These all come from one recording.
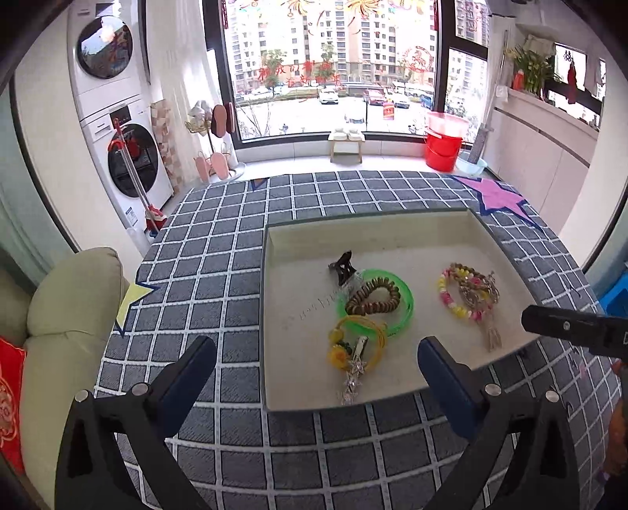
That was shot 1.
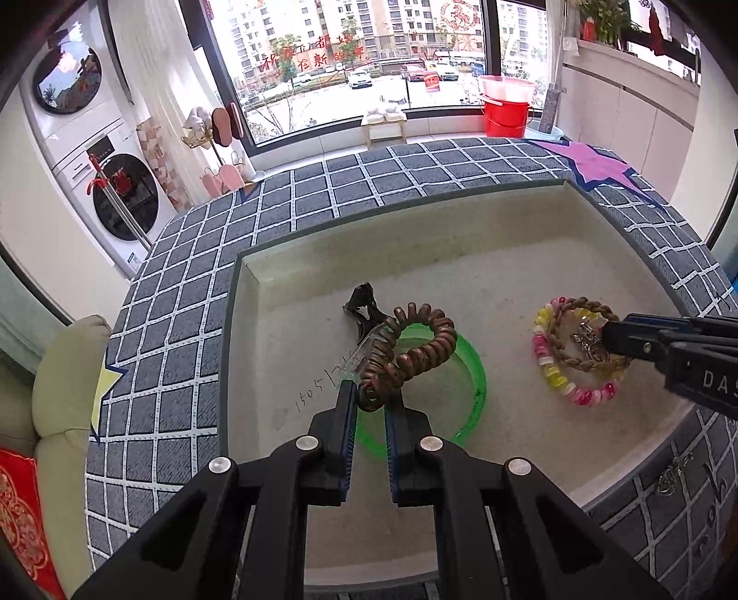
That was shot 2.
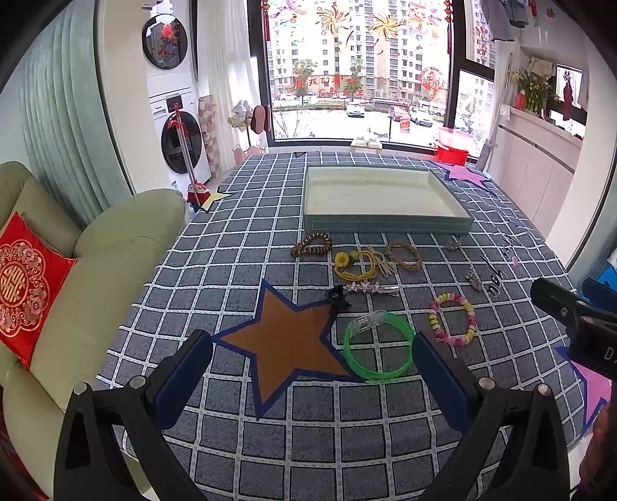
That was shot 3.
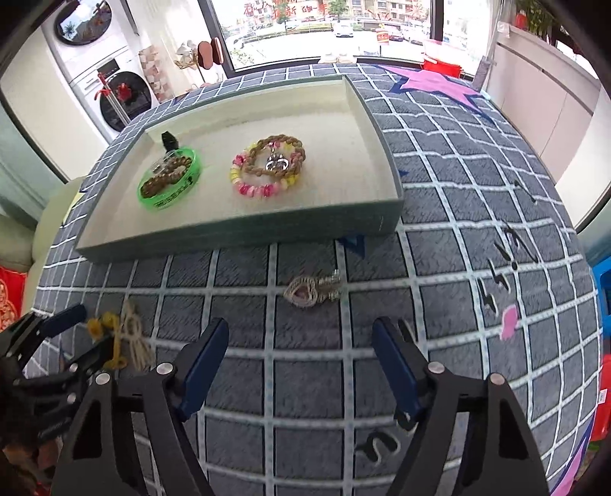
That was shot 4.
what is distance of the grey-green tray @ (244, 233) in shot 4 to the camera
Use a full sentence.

Measured from the camera, the grey-green tray @ (244, 233) in shot 4 is 0.140 m away.

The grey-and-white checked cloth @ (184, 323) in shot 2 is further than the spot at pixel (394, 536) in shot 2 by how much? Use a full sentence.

Depth-wise, the grey-and-white checked cloth @ (184, 323) in shot 2 exceeds the spot at pixel (394, 536) in shot 2 by 0.105 m.

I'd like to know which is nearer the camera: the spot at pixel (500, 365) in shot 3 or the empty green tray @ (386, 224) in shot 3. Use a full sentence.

Comparing the spot at pixel (500, 365) in shot 3 with the empty green tray @ (386, 224) in shot 3, the nearer to the camera is the spot at pixel (500, 365) in shot 3.

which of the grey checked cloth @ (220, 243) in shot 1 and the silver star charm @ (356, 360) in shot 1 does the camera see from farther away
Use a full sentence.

Comparing the silver star charm @ (356, 360) in shot 1 and the grey checked cloth @ (220, 243) in shot 1, the more distant object is the grey checked cloth.

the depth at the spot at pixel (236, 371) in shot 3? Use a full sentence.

The camera is separated from the spot at pixel (236, 371) in shot 3 by 0.207 m.

